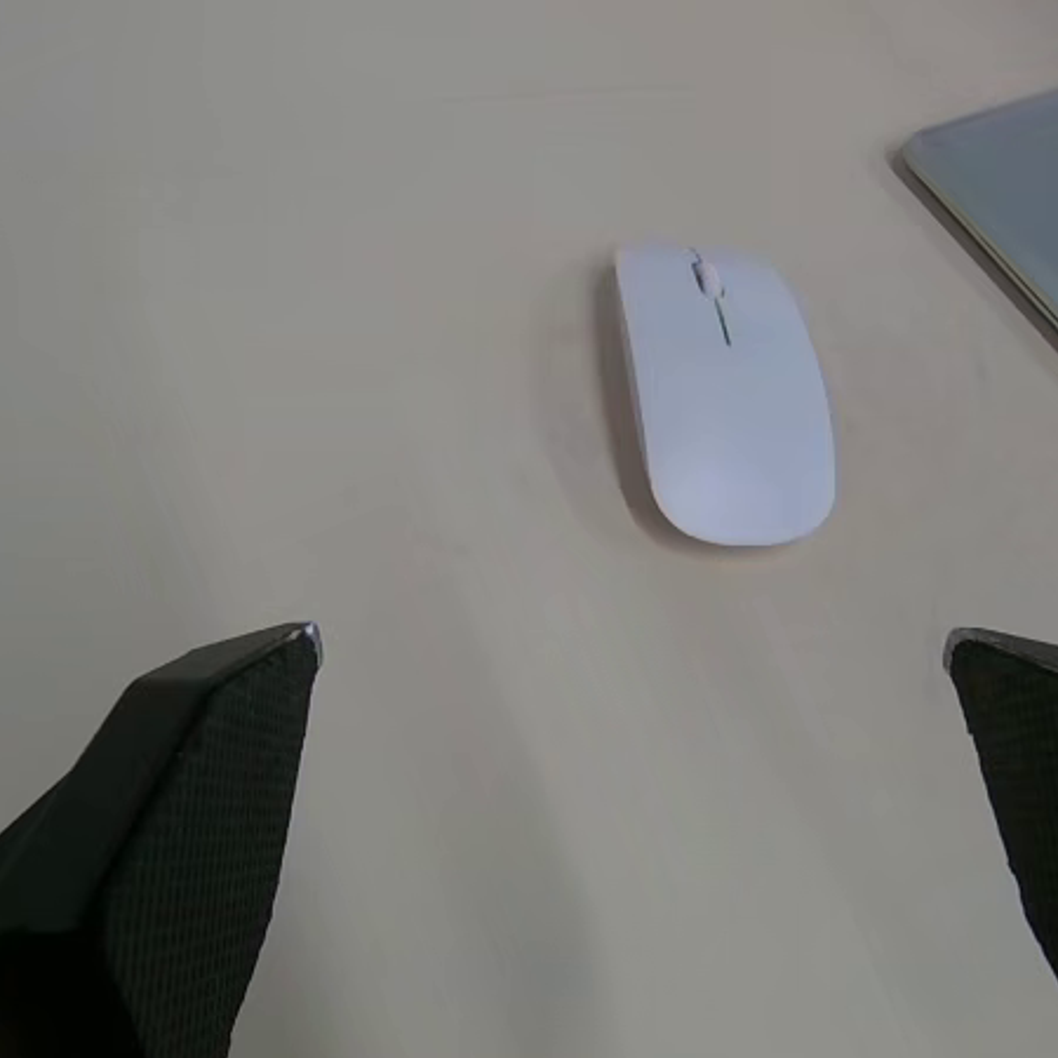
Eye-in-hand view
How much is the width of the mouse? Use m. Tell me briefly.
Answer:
That'd be about 0.057 metres.
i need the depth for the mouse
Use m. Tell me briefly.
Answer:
Approximately 0.259 metres.
